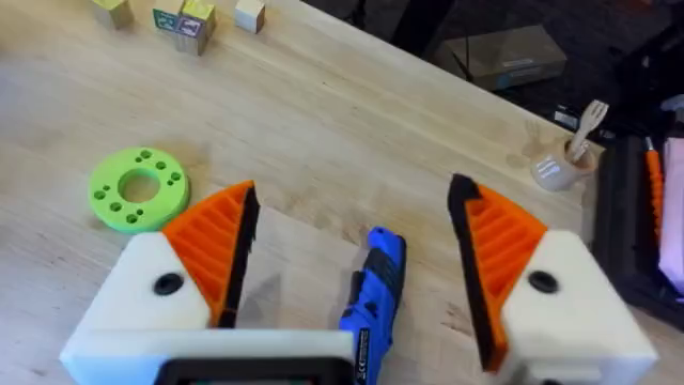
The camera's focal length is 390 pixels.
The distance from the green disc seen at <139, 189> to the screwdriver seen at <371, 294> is 25.5 centimetres.
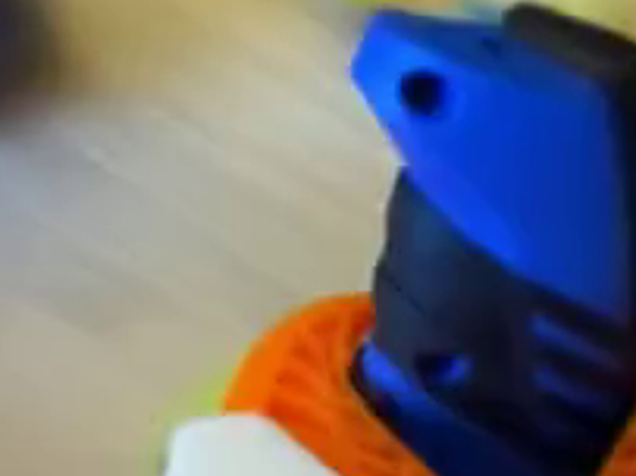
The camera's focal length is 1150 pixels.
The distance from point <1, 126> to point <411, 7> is 17.7 centimetres.
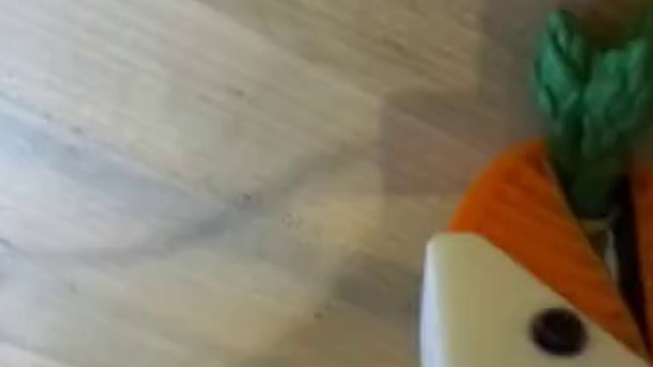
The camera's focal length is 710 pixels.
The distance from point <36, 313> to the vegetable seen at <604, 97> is 17.8 centimetres.
